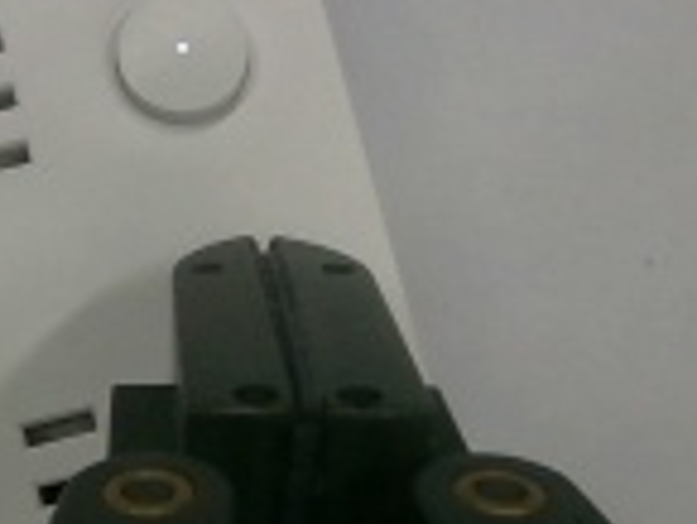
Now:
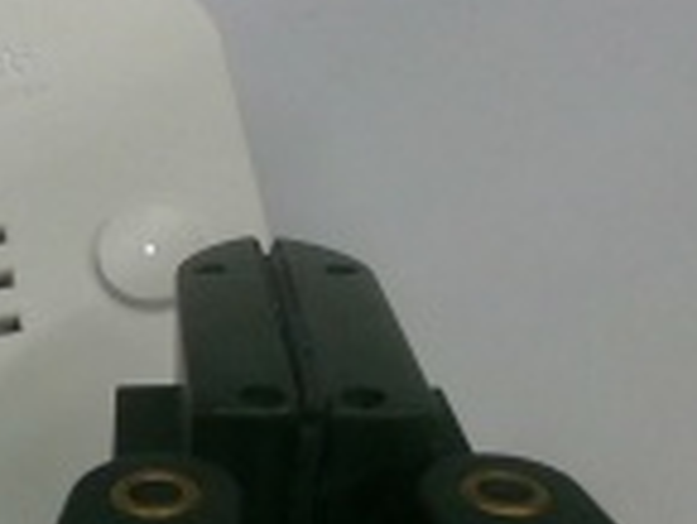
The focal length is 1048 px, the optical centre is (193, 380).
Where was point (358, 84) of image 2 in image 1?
out of view
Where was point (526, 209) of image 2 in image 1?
out of view
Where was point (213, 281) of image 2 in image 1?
on the gripper
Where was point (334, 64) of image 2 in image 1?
out of view
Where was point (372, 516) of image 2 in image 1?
on the gripper
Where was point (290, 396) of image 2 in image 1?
on the gripper
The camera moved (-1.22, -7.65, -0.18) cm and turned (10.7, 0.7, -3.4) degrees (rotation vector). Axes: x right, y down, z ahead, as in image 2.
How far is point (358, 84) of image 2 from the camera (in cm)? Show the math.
In image 1: out of view, so can't triangulate
Depth ≈ 18.8 cm
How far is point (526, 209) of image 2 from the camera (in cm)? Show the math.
In image 1: out of view, so can't triangulate
Depth ≈ 18.2 cm
